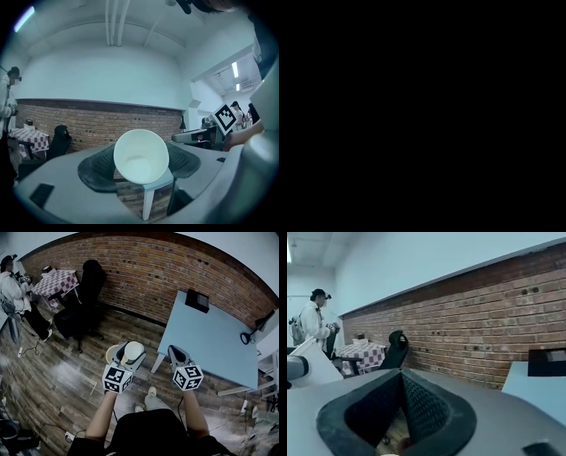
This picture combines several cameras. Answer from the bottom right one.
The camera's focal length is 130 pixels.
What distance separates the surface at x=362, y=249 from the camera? 162.3 centimetres.
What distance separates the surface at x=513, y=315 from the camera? 80.0 centimetres.
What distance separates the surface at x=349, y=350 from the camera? 169.5 centimetres.
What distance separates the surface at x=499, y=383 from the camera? 97.8 centimetres.
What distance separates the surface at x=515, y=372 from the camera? 73.7 centimetres.
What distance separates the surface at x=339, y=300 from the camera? 303.1 centimetres.
